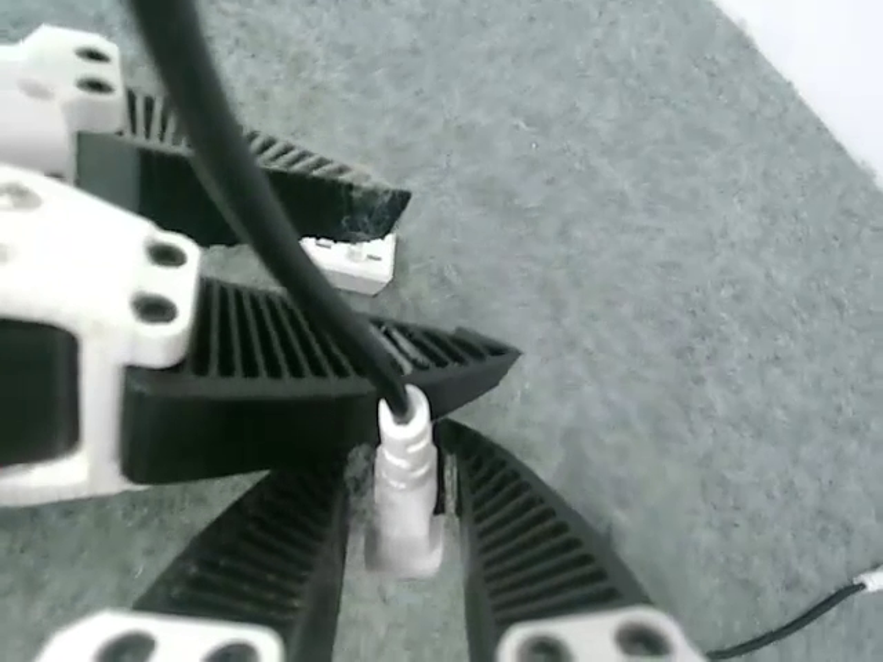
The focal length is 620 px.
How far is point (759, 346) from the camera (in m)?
0.325
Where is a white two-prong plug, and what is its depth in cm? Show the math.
Position in the image: (403, 519)
Opposite edges: (374, 481), (438, 481)
Size in the image = 438 - 374 = 64 px
True size ≈ 1.2 cm
Distance = focal length · true size / size in the image = 620 · 1.2 / 64 = 11.6 cm
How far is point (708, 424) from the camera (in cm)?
30.3
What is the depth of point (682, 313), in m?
0.317
